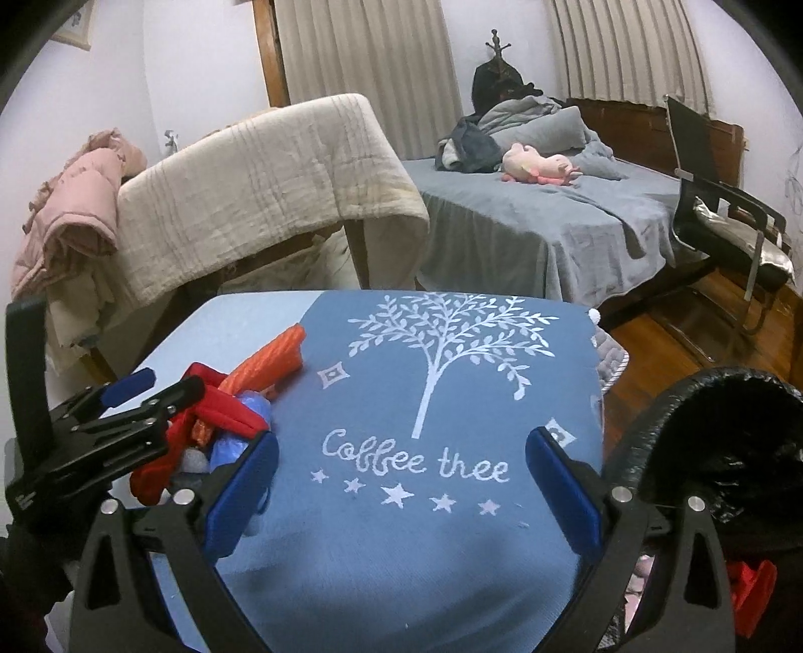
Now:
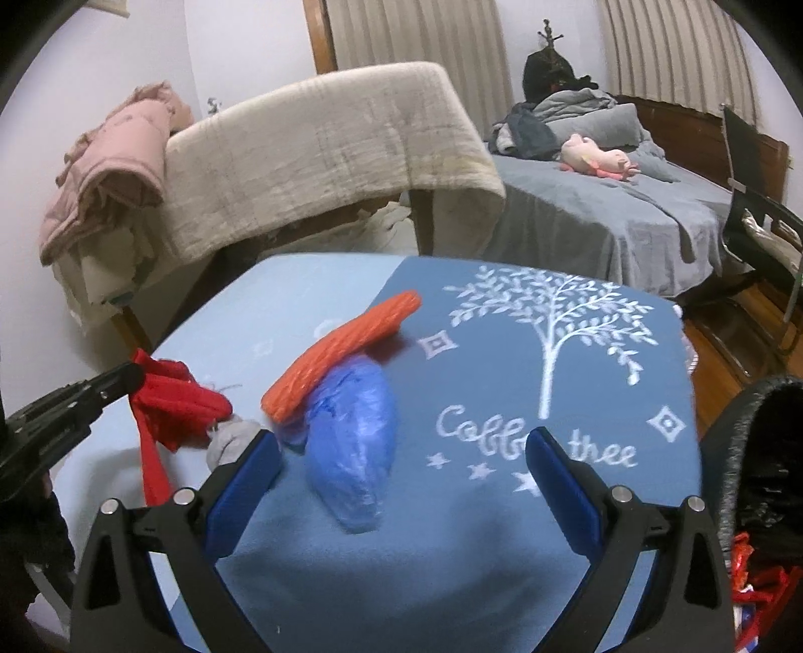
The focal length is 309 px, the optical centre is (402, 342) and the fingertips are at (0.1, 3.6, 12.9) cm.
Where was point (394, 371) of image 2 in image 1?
[291, 401]
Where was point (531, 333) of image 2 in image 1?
[421, 357]
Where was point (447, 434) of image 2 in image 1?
[330, 453]
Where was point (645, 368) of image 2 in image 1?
[534, 382]
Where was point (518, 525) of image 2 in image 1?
[380, 532]
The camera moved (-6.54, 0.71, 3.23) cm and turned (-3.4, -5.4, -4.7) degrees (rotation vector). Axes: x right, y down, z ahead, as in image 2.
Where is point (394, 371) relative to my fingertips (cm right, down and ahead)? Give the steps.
Match in image 1: (291, 401)
Lens distortion: too large to triangulate
Depth by eye ≈ 23.1 cm
Right of the camera = (x − centre x) × depth ÷ focal length = (394 − 402) × 23.1 ÷ 309 = -0.6 cm
Down from the camera = (y − centre y) × depth ÷ focal length = (371 − 342) × 23.1 ÷ 309 = 2.2 cm
From the fingertips = (right, down, depth) − fingertips = (-0.6, 2.2, 23.1) − (0.1, 3.6, 12.9) = (-0.7, -1.4, 10.2) cm
Between the fingers? no
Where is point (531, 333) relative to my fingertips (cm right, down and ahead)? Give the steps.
Match in image 1: (421, 357)
Lens distortion: too large to triangulate
Depth by eye ≈ 23.8 cm
Right of the camera ≈ 10.6 cm
Down from the camera ≈ -0.8 cm
From the fingertips = (right, down, depth) − fingertips = (10.6, -0.8, 23.8) − (0.1, 3.6, 12.9) = (10.5, -4.4, 10.9) cm
Between the fingers? no
